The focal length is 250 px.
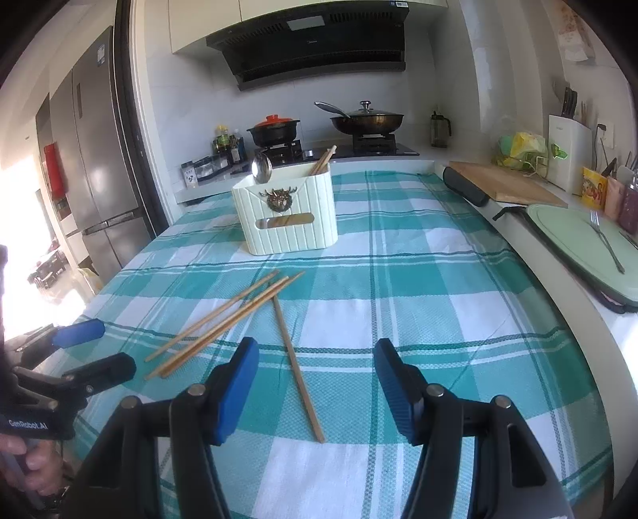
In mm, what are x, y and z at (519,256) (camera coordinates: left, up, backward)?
(-332, 33, -295)

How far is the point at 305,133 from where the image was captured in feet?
3.938

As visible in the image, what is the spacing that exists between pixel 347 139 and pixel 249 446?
53.98 inches

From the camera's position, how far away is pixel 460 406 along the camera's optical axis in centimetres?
6.2

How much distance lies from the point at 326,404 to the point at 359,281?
0.174m

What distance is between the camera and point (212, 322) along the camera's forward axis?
0.295m

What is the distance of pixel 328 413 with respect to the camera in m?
0.183

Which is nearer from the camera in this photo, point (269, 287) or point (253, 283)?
point (269, 287)

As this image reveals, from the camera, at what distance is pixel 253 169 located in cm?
43.9

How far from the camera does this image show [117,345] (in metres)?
0.271

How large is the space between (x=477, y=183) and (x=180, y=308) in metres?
0.618

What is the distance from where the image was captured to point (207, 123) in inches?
41.60

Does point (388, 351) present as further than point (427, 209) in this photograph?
No

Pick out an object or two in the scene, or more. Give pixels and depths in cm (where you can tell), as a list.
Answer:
- fridge (100, 168)
- wooden cutting board (503, 184): 38.4 cm
- green tray (582, 244)

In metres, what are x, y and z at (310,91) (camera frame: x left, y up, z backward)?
(0.023, 0.993, -1.046)

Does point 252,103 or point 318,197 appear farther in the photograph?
point 252,103

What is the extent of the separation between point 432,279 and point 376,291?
82mm

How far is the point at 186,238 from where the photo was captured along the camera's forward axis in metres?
0.557
